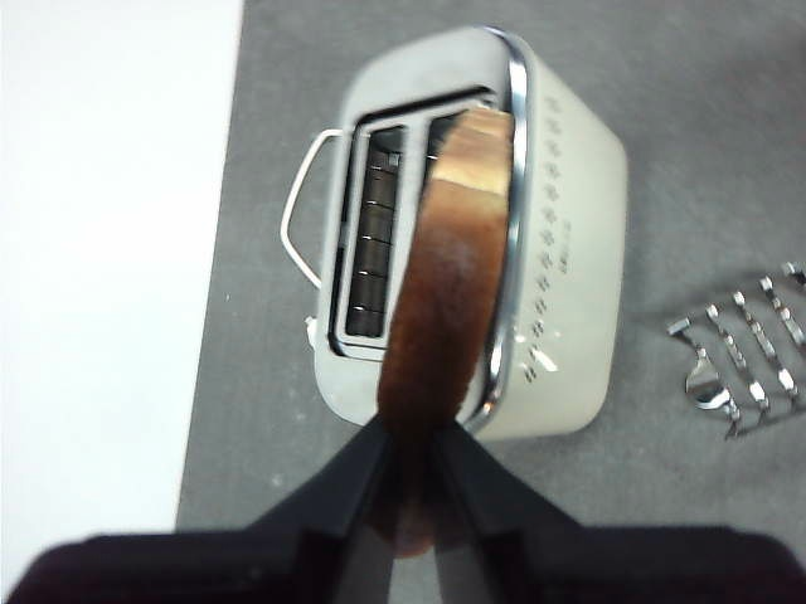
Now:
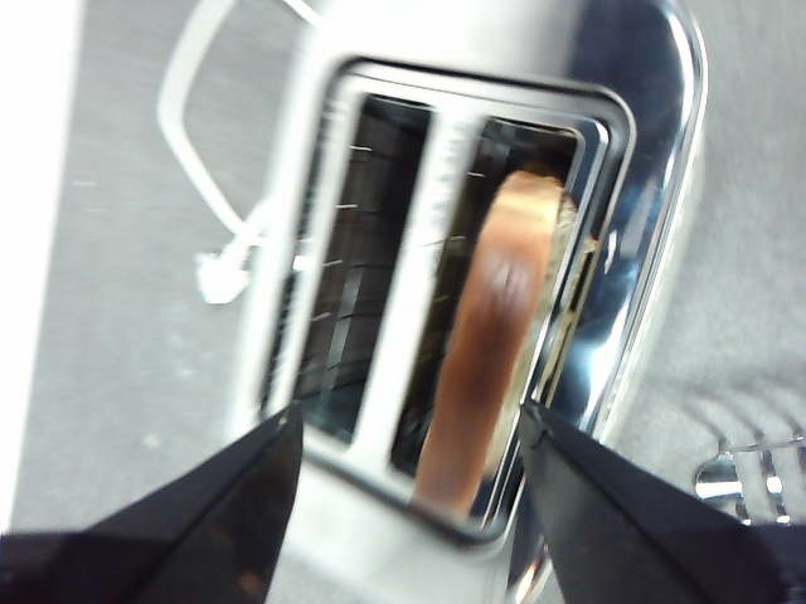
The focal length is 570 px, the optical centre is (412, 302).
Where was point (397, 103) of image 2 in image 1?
[387, 133]
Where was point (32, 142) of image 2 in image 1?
[191, 273]
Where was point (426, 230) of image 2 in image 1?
[407, 190]
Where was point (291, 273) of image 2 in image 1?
[340, 245]
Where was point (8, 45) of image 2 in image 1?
[175, 208]
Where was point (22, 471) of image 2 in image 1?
hidden
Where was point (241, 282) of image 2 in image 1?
hidden
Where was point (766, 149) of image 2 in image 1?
[672, 132]
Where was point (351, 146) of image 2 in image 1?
[367, 165]
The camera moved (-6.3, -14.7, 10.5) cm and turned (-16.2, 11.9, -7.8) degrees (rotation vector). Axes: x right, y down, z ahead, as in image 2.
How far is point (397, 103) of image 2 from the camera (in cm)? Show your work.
In image 1: (387, 133)
Lens distortion: small
Without the rotation = (387, 133) rotated by (16.2, -11.9, 7.8) degrees = (293, -84)
Shift in y = -84 − 103 = -187 px
Pixels from centre = -84 − 302 = -386 px
Depth = (focal length × move down − pixels from centre × move ahead) / shift = (570 × (-14.7) − (-386) × 10.5) / (-187) = (-8379 − (-4053)) / (-187) = -4326 / (-187) = 23.1 cm
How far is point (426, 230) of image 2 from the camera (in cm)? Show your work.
In image 1: (407, 190)
Lens distortion: small
Without the rotation = (407, 190) rotated by (16.2, -11.9, 7.8) degrees = (309, -6)
Shift in y = -6 − 230 = -236 px
Pixels from centre = -6 − 302 = -308 px
Depth = (focal length × move down − pixels from centre × move ahead) / shift = (570 × (-14.7) − (-308) × 10.5) / (-236) = (-8379 − (-3234)) / (-236) = -5145 / (-236) = 21.8 cm
